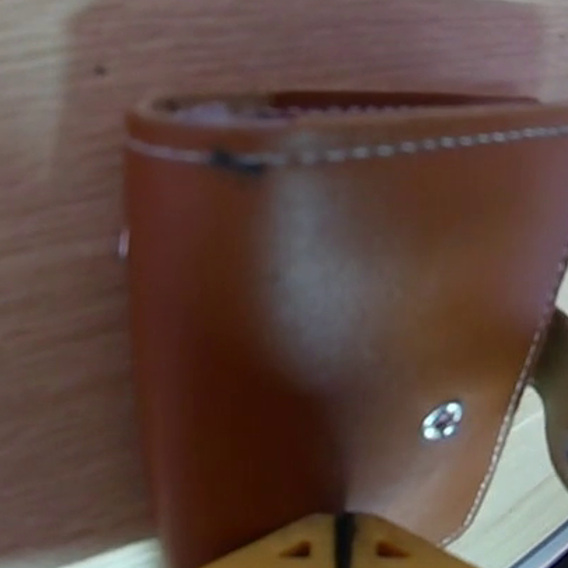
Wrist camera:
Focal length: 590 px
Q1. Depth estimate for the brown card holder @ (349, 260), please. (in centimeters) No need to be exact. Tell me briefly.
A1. Depth: 7cm.

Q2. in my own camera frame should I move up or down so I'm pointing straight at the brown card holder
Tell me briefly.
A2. Up from the camera's view.

